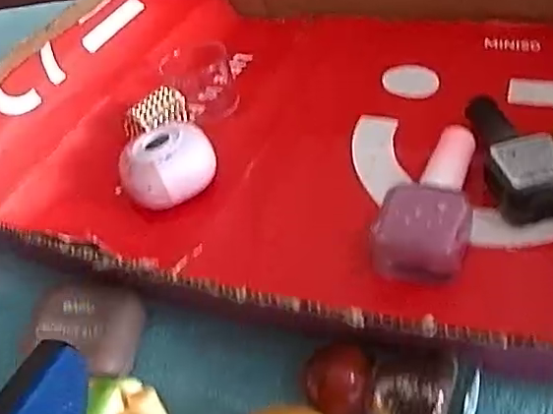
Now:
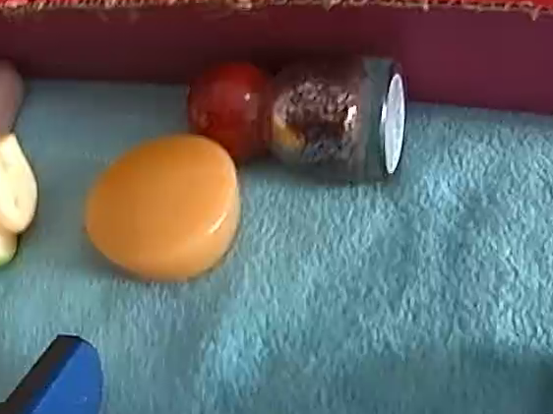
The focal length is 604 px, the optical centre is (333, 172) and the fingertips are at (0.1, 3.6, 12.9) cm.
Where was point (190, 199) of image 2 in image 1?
out of view
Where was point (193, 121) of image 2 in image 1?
[306, 390]
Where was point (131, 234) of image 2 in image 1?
out of view
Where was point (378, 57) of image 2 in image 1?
[463, 359]
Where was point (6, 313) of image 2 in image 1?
out of view
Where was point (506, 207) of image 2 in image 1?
out of view
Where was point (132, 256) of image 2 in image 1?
out of view
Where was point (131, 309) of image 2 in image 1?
out of view
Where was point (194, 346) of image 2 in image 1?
out of view
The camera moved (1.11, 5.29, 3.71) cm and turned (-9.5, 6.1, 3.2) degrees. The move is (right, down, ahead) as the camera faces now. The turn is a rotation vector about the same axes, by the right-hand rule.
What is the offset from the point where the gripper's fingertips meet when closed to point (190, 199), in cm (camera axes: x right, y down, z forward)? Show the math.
Match in image 1: out of view, so can't triangulate
Depth ≈ 13.0 cm
Right of the camera = (x − centre x) × depth / focal length = (190 − 333) × 13.0 / 604 = -3.1 cm
Down from the camera = (y − centre y) × depth / focal length = (199 − 172) × 13.0 / 604 = 0.6 cm
From the fingertips = (right, down, depth) − fingertips = (-3.1, 0.6, 13.0) − (0.1, 3.6, 12.9) = (-3.2, -3.0, 0.1) cm
Between the fingers? no
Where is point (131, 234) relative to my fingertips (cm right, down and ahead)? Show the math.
Match in image 1: out of view, so can't triangulate
Depth ≈ 12.7 cm
Right of the camera ≈ -4.4 cm
Down from the camera ≈ 1.4 cm
From the fingertips = (right, down, depth) − fingertips = (-4.4, 1.4, 12.7) − (0.1, 3.6, 12.9) = (-4.5, -2.2, -0.2) cm
Between the fingers? no
